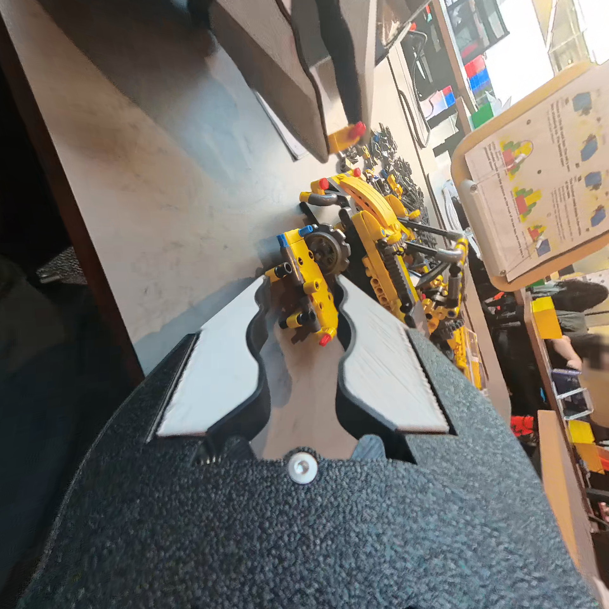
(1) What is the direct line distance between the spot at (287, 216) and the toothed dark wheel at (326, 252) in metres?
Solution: 0.046
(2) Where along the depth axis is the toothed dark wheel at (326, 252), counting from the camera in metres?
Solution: 0.175
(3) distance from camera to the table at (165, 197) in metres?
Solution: 0.129
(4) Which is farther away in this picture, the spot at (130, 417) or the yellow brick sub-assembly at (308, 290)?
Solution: yellow brick sub-assembly at (308, 290)
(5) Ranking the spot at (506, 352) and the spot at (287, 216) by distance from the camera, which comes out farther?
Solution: spot at (506, 352)
